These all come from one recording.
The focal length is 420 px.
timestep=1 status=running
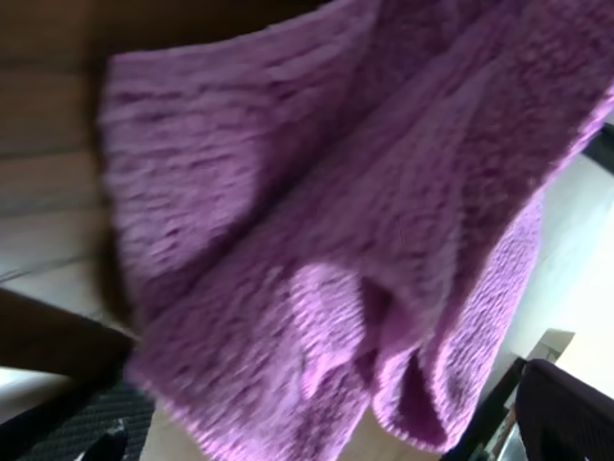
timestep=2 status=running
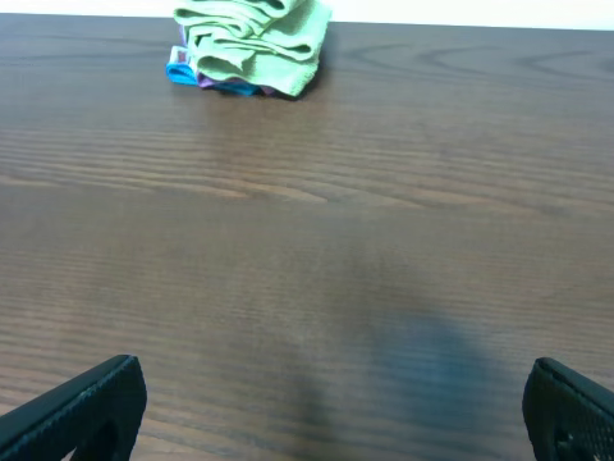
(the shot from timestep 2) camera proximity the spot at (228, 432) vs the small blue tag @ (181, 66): the spot at (228, 432)
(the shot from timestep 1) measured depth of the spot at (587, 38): 3 inches
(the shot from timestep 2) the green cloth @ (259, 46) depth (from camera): 15 inches
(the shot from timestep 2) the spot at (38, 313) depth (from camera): 10 inches
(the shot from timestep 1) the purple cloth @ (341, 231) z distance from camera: 3 inches
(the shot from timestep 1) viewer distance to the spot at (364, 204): 3 inches
